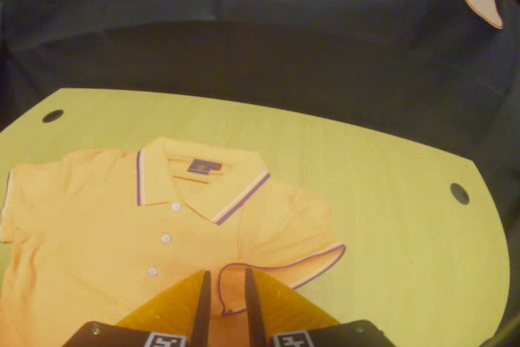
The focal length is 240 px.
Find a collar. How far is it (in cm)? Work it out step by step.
Location: (220, 199)
Endpoints: (137, 172), (256, 191)
Apparent size = √((256 − 137)² + (191 − 172)²) = 121 px
Actual size ≈ 15.2 cm
Distance from the camera = focal length × actual size / apparent size = 240 × 15.2 / 121 = 30.1 cm
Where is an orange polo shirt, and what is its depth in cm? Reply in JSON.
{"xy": [124, 219], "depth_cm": 24.4}
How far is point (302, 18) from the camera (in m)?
0.319
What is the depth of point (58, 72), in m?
0.504
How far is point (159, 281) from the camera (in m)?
0.197
